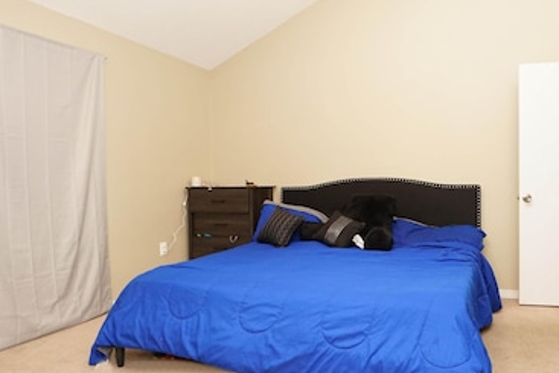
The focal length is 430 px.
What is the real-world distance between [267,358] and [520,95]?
279cm

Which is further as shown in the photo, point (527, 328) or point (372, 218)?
point (372, 218)

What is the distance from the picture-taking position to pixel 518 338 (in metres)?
2.58

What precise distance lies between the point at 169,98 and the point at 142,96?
0.32 metres

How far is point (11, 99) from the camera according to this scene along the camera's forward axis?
325 cm

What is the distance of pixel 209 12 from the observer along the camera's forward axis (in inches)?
160

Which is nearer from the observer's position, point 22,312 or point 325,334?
point 325,334

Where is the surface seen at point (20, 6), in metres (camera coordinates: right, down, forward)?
(-1.70, -1.22, 3.36)

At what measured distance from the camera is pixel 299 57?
444 cm

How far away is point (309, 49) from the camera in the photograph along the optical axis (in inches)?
172

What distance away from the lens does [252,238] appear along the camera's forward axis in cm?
422

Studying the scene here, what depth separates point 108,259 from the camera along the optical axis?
154 inches

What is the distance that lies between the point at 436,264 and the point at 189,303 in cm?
144

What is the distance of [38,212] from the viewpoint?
339cm

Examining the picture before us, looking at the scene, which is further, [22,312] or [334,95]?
[334,95]

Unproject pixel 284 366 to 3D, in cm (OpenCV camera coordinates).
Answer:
(4, 86, 208)

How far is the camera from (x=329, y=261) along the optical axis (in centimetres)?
281

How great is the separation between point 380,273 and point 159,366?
54.0 inches

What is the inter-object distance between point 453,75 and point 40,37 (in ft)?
10.5

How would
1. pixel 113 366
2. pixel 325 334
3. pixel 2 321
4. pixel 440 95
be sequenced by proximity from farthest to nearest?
pixel 440 95
pixel 2 321
pixel 113 366
pixel 325 334

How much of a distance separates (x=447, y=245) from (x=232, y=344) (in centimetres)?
166

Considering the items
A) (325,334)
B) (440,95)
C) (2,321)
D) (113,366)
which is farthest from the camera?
(440,95)

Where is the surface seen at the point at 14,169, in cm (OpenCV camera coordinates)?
(-170, -10, 326)
